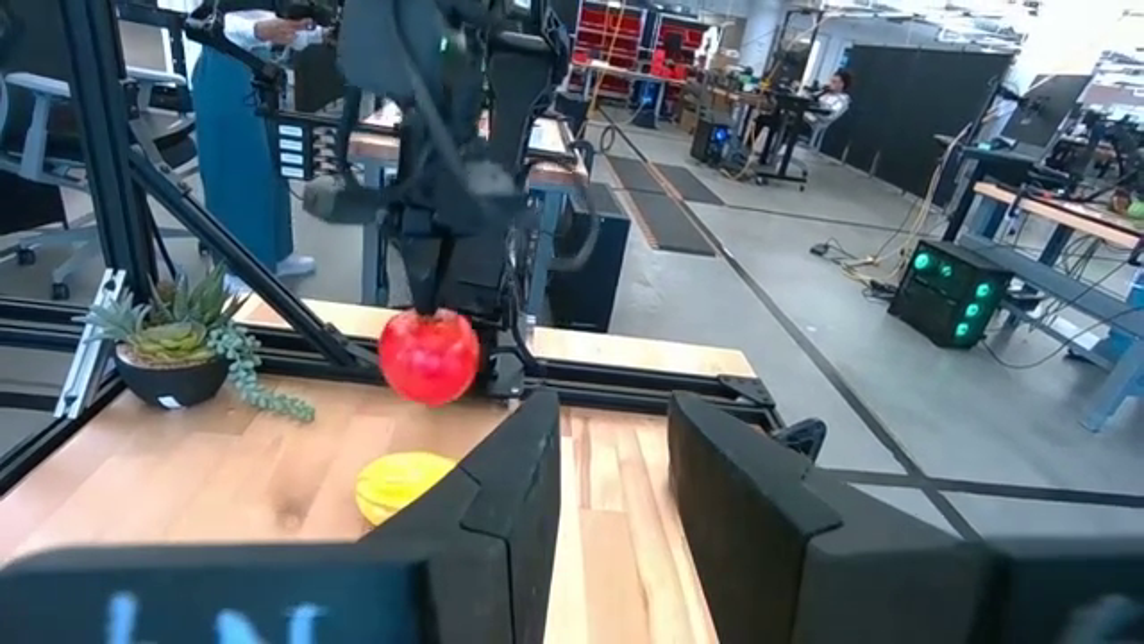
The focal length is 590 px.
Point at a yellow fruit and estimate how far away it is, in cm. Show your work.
Position in the image: (399, 476)
Edges: (358, 504), (432, 455)
Span in pixels = sqrt((432 - 358)**2 + (504 - 455)**2) = 89 px
True span ~ 7.1 cm
Distance = focal length * true span / span in pixels = 590 * 7.1 / 89 = 47.1 cm
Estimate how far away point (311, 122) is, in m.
1.798
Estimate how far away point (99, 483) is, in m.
0.481
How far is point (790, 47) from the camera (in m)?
5.289
